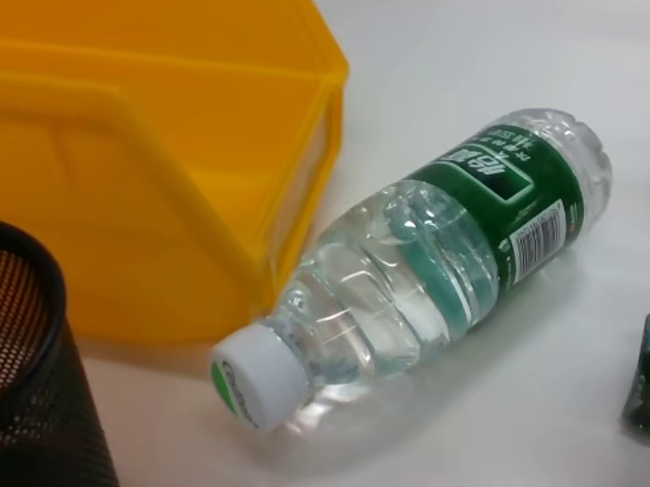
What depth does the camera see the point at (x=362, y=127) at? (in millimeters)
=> approx. 427 mm
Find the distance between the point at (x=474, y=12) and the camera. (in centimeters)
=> approx. 53.4 cm
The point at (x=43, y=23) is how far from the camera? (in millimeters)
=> approx. 362 mm
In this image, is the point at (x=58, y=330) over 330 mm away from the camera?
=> nope
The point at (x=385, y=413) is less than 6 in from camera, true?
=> nope
